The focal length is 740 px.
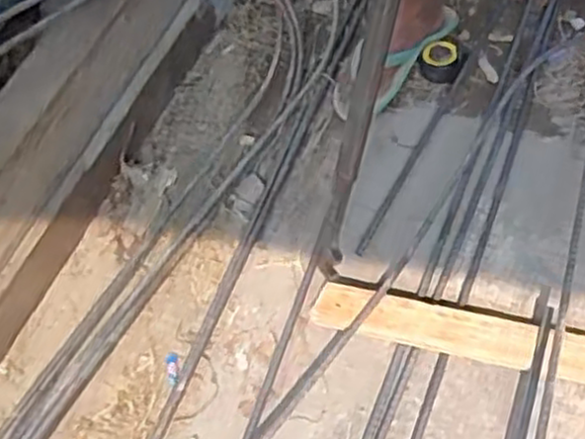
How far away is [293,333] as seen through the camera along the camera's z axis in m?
1.066

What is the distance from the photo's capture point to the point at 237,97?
124.8 centimetres

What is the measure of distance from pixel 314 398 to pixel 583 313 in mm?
382

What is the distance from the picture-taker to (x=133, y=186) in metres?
1.220

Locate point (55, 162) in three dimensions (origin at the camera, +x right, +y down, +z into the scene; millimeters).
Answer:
(-325, -85, 1130)

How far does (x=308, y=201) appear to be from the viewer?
1.153 metres

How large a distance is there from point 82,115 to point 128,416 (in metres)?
0.426

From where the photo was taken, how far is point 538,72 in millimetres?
1132

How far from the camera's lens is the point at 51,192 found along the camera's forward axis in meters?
1.141

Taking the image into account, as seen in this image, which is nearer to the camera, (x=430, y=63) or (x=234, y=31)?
(x=430, y=63)

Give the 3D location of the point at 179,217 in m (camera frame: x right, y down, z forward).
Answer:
(-0.162, -0.008, 1.171)

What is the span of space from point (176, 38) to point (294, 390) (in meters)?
0.590

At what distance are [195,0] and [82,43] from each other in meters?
0.228

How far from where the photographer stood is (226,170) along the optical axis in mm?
1190

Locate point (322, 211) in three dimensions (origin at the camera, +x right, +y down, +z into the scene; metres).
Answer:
(0.050, -0.015, 1.140)

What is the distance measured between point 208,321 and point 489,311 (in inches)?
15.70

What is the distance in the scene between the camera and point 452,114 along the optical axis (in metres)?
1.150

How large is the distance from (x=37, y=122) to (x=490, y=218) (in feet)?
2.114

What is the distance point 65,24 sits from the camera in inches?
43.45
